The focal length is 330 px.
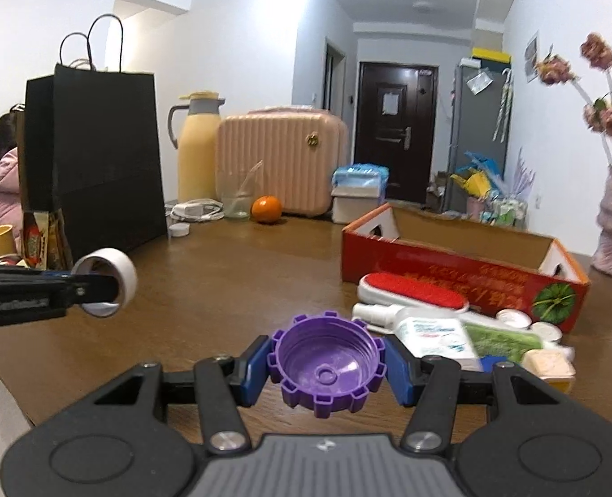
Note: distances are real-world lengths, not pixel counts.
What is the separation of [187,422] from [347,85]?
479.4 cm

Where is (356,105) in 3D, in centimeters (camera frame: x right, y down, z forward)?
(73.5, -218.1, 472.5)

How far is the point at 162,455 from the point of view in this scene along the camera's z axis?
47 mm

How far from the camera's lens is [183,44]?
301.3 centimetres

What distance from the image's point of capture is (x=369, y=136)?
480.3 centimetres

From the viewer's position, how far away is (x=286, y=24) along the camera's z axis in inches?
102.49

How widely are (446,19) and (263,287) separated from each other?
4.587 metres

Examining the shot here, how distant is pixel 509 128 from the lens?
257.7cm

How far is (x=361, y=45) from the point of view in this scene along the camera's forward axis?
4378mm

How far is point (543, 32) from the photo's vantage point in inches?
55.63

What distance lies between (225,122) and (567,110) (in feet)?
5.432

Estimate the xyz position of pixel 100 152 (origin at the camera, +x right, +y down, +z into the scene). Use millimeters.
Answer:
(-333, -157, 449)

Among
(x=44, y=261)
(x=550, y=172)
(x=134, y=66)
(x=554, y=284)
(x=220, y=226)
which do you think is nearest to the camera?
(x=554, y=284)

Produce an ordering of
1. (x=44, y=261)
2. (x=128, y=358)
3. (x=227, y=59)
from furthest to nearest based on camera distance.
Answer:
1. (x=227, y=59)
2. (x=44, y=261)
3. (x=128, y=358)

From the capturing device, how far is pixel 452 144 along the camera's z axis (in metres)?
2.880

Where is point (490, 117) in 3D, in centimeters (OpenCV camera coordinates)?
(171.4, -126.9, 262.5)

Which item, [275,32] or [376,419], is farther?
[275,32]

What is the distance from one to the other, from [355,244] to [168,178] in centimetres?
345.5

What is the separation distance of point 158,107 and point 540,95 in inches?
145.27

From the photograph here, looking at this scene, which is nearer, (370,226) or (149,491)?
(149,491)

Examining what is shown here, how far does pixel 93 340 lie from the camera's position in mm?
292

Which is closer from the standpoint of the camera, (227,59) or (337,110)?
(227,59)

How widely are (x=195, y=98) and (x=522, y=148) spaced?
7.885 ft
